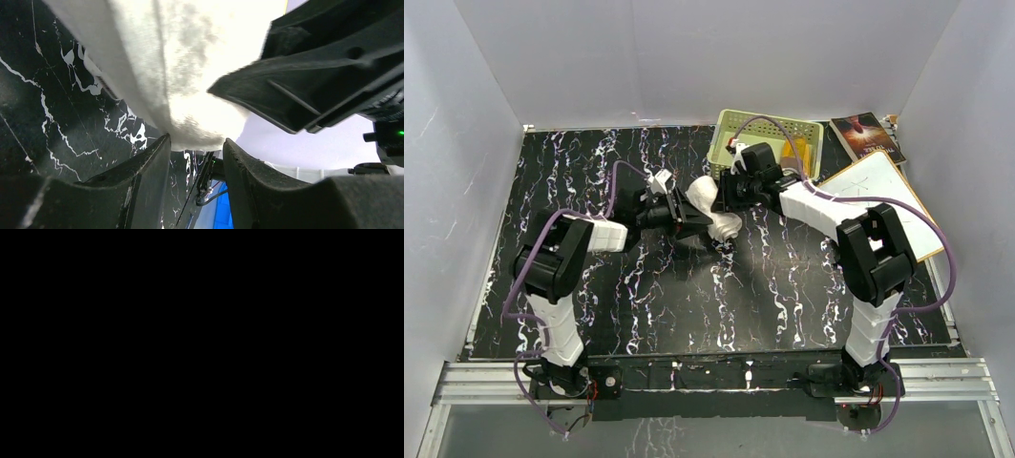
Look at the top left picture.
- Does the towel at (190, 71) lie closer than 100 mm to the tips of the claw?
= yes
